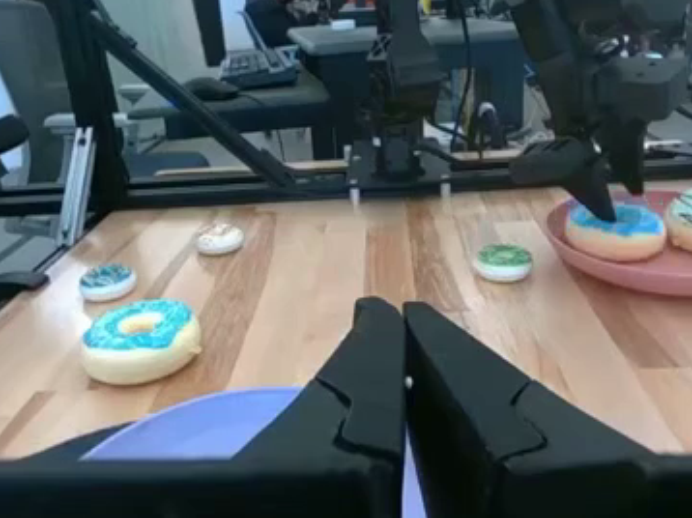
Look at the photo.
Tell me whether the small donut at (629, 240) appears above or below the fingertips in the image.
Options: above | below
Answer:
above
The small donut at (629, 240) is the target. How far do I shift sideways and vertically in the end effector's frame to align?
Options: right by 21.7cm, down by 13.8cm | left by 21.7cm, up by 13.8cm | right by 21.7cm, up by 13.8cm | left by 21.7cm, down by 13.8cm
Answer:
right by 21.7cm, down by 13.8cm
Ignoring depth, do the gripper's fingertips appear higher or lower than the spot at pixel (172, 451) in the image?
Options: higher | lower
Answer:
higher
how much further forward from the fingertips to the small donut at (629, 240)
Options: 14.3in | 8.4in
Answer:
14.3in
